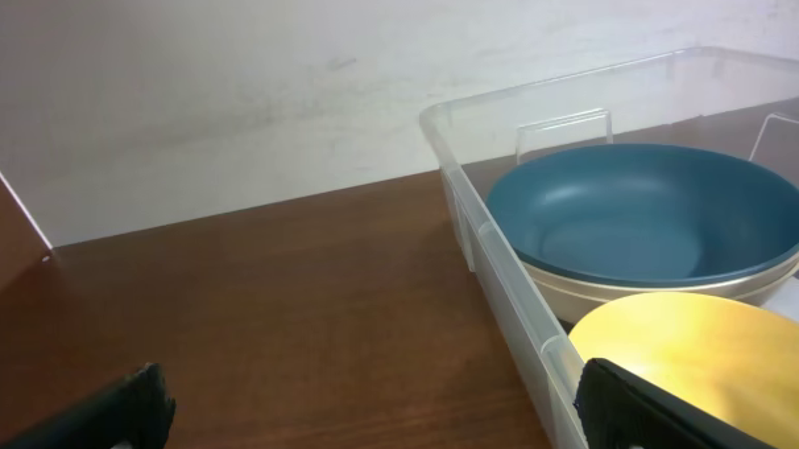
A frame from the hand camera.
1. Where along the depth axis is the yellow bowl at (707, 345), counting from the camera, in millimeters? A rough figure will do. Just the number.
229
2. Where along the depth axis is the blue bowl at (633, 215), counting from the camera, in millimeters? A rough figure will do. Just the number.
371
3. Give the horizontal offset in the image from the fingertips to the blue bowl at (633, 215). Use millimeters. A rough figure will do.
222 to the right
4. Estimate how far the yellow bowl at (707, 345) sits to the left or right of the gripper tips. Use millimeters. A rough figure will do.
178 to the right
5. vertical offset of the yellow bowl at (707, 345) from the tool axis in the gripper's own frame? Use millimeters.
83 down
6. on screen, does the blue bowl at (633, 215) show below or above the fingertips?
above
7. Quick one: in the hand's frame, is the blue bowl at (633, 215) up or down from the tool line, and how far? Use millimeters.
78 down
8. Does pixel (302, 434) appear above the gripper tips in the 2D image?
no
